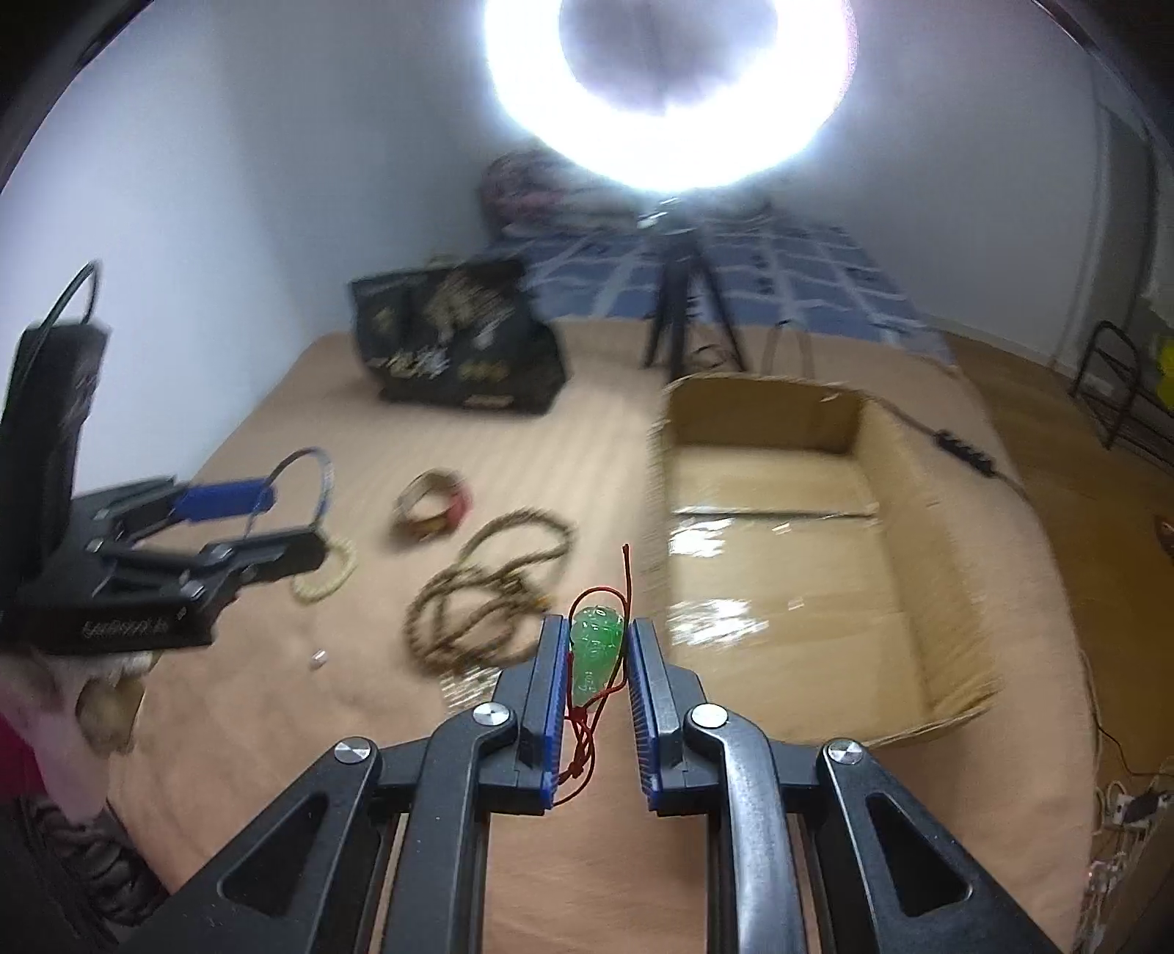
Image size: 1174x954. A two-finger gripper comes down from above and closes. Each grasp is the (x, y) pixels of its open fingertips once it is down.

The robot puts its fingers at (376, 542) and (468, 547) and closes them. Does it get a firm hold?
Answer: No

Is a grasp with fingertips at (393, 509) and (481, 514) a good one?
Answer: Yes

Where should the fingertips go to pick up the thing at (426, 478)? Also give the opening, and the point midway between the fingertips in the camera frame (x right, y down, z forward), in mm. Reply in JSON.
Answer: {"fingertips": [[393, 529], [478, 486]], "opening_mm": 77, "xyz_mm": [-123, -2, 343]}

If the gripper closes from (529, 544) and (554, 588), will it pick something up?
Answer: Yes

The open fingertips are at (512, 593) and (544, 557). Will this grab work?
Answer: No

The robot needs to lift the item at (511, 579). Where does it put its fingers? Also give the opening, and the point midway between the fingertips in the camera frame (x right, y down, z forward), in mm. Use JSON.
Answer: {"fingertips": [[502, 548], [536, 611]], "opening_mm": 58, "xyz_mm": [-46, 44, 284]}

